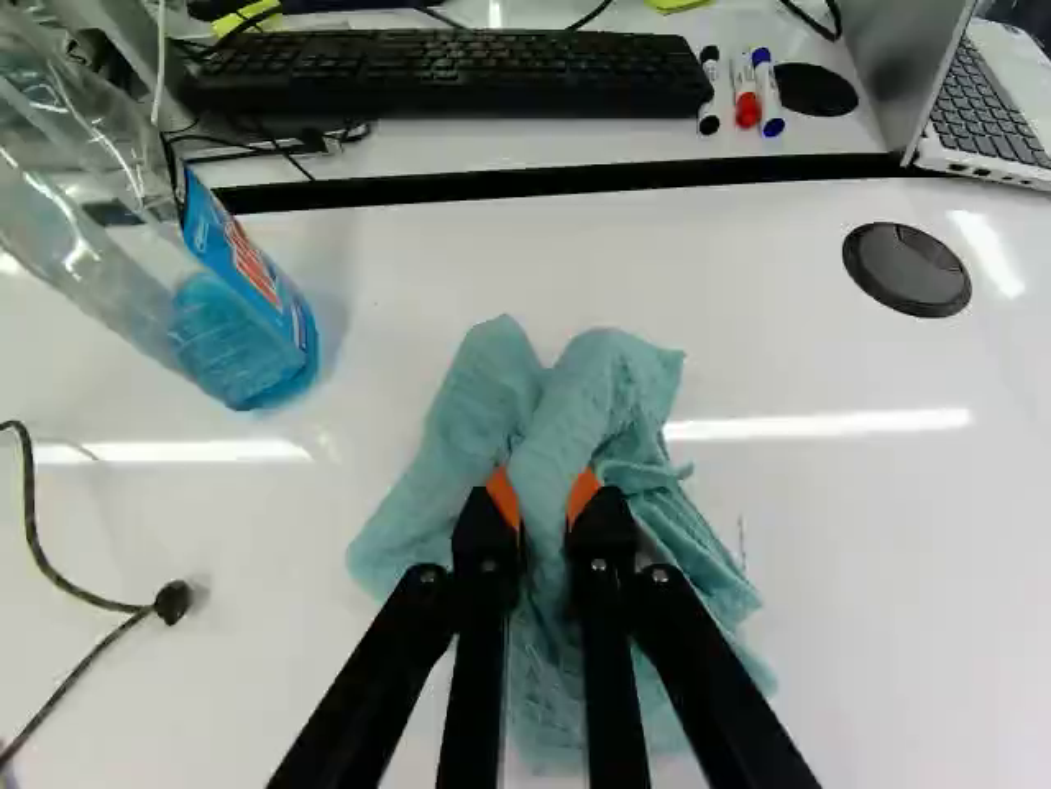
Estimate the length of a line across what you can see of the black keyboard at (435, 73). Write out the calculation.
Real size ≈ 42.2 cm
Opposite edges: (196, 73), (702, 73)
Size in pixels = 702 − 196 = 506 px
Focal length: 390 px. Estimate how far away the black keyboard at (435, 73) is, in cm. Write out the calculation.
Distance = focal length × real size ÷ size in pixels = 390 × 42.2 ÷ 506 = 32.5 cm
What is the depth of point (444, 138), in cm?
33.0
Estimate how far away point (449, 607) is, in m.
0.121
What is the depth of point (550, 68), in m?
0.322
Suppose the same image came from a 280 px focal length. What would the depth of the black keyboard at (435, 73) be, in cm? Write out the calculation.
Distance = focal length × real size ÷ size in pixels = 280 × 42.2 ÷ 506 = 23.4 cm
